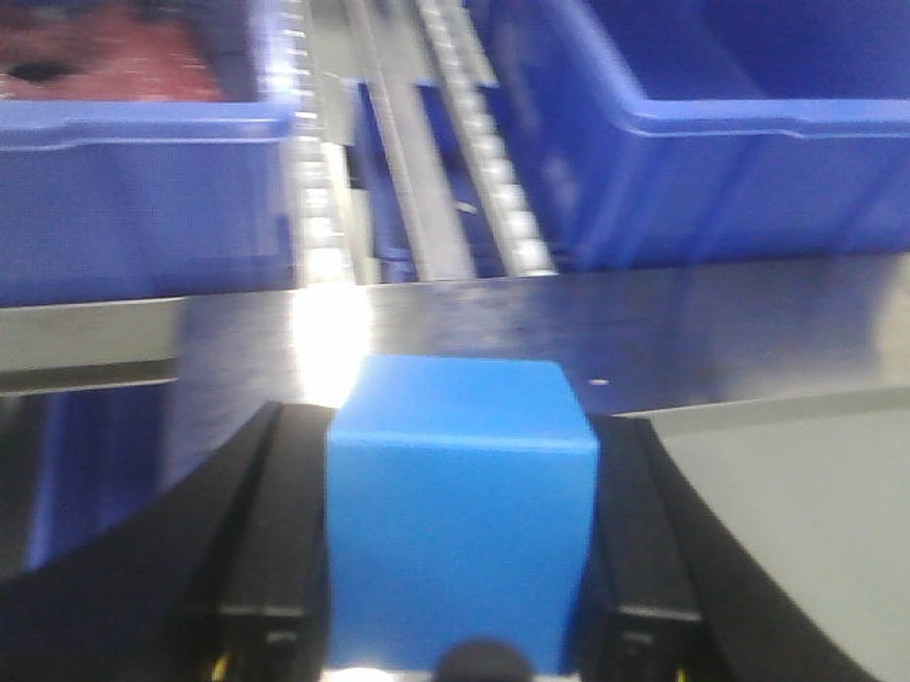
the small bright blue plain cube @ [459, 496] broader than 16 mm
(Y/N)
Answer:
Y
